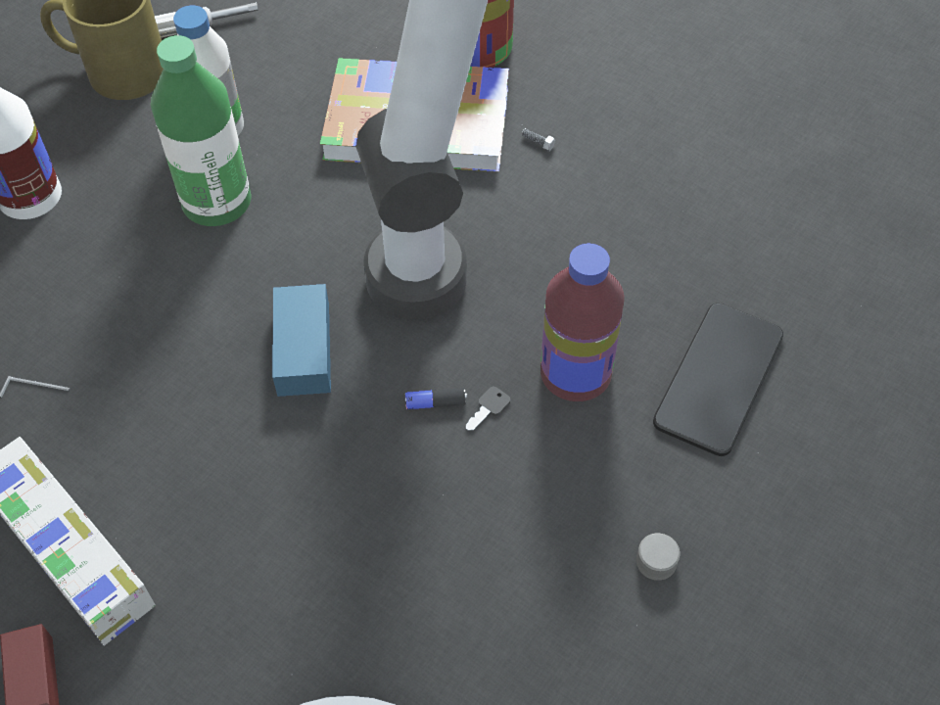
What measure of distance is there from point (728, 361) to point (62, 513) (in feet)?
1.817

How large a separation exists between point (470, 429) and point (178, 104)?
36.4cm

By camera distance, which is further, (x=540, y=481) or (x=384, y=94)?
(x=384, y=94)

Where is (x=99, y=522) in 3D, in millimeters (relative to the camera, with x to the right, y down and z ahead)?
(-295, 135, 988)

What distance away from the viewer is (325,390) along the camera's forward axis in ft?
3.443

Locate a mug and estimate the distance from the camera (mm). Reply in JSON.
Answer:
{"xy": [113, 46], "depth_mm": 1186}

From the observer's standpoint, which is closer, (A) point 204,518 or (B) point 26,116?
(A) point 204,518

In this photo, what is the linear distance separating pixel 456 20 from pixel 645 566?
1.398 feet

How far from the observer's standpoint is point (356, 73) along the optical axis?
1.230 metres

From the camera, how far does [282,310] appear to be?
3.489 feet

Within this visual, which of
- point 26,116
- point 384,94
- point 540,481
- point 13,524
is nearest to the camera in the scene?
point 13,524

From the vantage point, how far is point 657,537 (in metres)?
0.956

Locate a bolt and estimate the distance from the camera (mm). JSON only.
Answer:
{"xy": [540, 139], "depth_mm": 1199}

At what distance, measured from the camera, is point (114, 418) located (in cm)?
104.1

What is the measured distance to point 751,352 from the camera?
1063 mm

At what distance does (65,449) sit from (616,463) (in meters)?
0.453

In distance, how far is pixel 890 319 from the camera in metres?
1.091

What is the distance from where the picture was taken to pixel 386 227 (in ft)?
3.376

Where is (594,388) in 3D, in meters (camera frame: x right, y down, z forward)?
(0.104, 0.030, 1.034)
